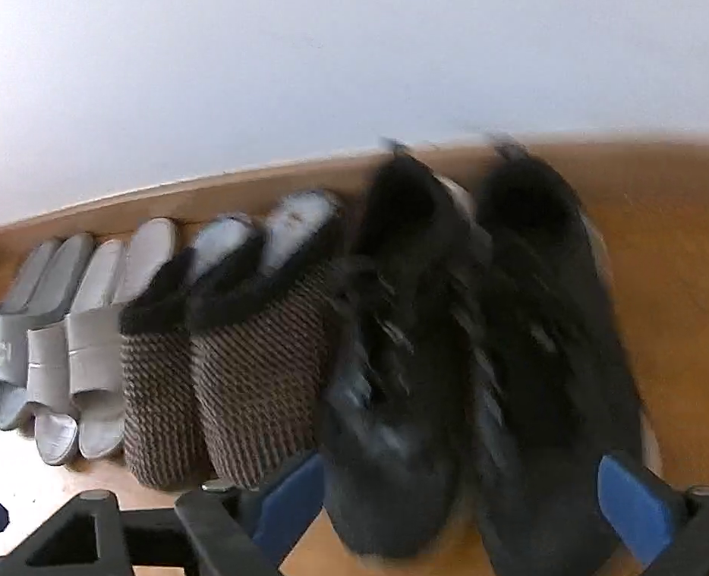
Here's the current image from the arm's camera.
I'm trying to figure out how much farther back the surface at [96, 465] is than the surface at [649, 315]. Any idea, in cm? Just the number.
=> 16.6
Say the depth of the surface at [660, 459]. Report lengths in cm. Just the number.
=> 27.2
Give me the depth of the surface at [692, 337]. Report lengths in cm. Just the number.
=> 30.1
The surface at [679, 456] — depth, in cm? Just the number.
=> 27.1
